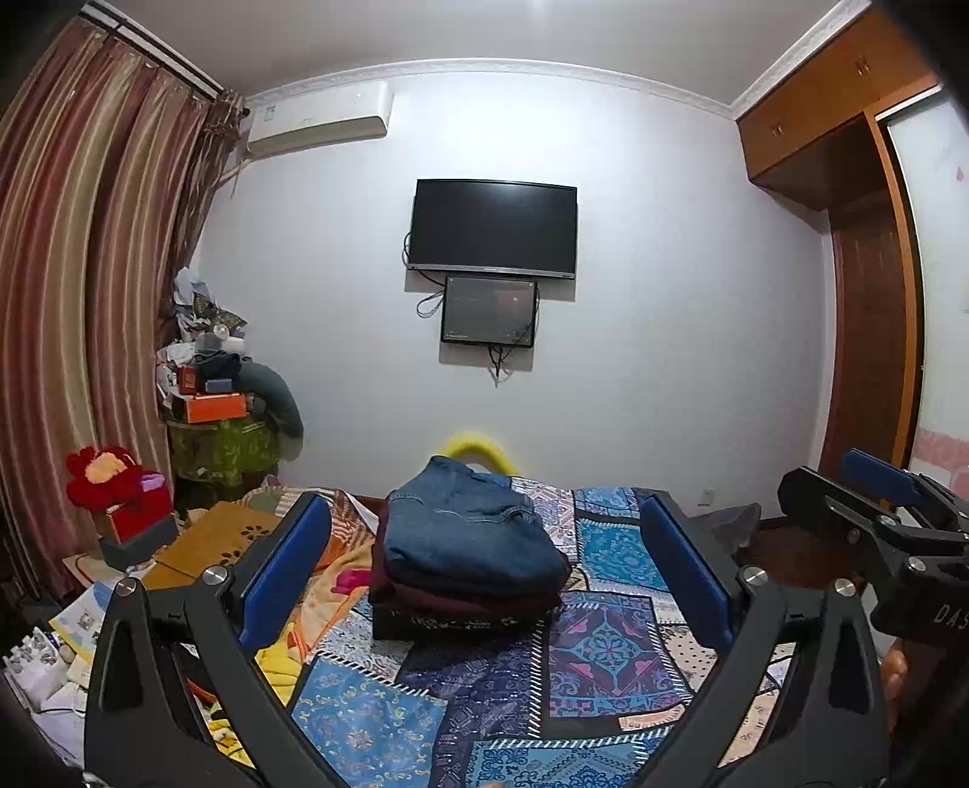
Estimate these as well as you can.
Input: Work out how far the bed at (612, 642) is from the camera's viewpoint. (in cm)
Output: 44.0 centimeters
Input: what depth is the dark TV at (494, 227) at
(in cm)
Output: 149.0 centimeters
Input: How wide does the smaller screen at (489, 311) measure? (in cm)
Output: 39.8 centimeters
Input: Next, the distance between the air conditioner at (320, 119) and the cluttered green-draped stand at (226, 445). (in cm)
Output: 159.2 centimeters
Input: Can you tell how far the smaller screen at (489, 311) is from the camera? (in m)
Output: 1.537 meters
